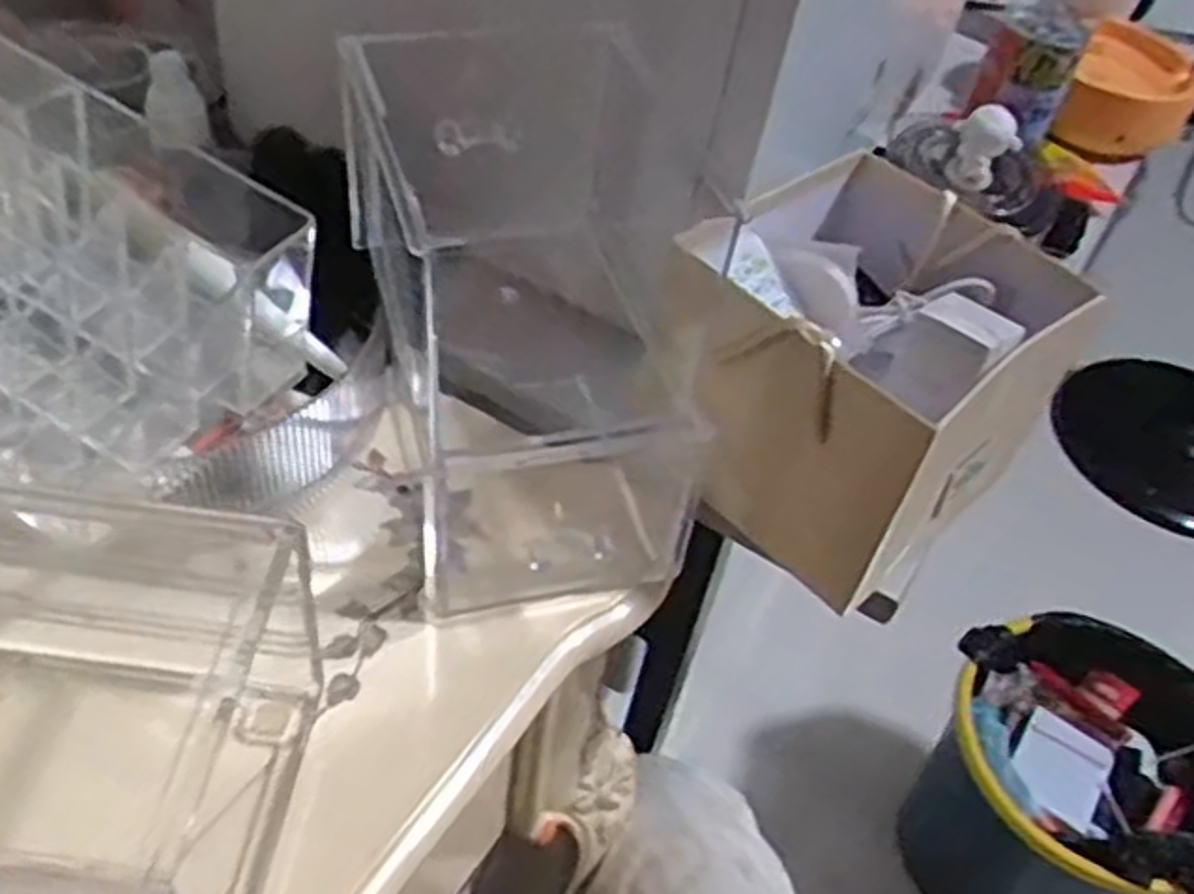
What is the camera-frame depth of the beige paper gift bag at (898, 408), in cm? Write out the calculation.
Opposite edges: (957, 197), (722, 534)
True size across the view ~ 18.7 cm
Size in the image = sqrt((957 - 722)**2 + (534 - 197)**2) = 411 px
Focal length ~ 1070 px
Distance = focal length * true size / size in the image = 1070 * 18.7 / 411 = 48.7 cm
